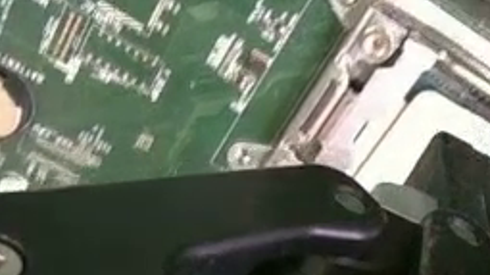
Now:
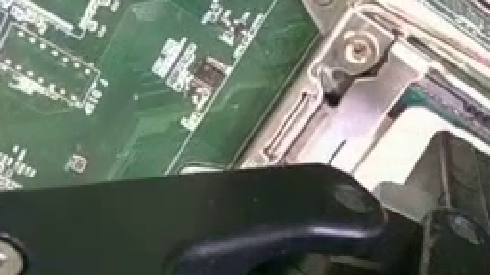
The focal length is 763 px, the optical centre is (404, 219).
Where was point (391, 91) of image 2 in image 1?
[405, 79]
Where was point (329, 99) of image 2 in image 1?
[354, 85]
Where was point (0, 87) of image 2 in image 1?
[84, 77]
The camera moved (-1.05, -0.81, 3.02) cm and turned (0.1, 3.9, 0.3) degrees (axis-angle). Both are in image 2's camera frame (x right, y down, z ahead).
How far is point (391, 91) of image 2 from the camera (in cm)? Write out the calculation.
In image 1: (405, 79)
Lens distortion: small
Corrected for the turn = (405, 79) rotated by (-0.1, -3.9, -0.3) degrees = (352, 80)
Parallax in x = 352 − 391 = -39 px
Pixels from centre = 352 − 404 = -52 px
Depth = (focal length × move right − pixels from centre × move ahead) ÷ parallax = (763 × (-1.05) − (-52) × 3.02) ÷ (-39) = (-801.15 − (-157.04)) ÷ (-39) = -644.11 ÷ (-39) = 16.5 cm
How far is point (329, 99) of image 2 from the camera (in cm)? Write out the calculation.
In image 1: (354, 85)
Lens distortion: small
Corrected for the turn = (354, 85) rotated by (-0.1, -3.9, -0.3) degrees = (301, 86)
Parallax in x = 301 − 329 = -28 px
Pixels from centre = 301 − 404 = -103 px
Depth = (focal length × move right − pixels from centre × move ahead) ÷ parallax = (763 × (-1.05) − (-103) × 3.02) ÷ (-28) = (-801.15 − (-311.06)) ÷ (-28) = -490.09 ÷ (-28) = 17.5 cm
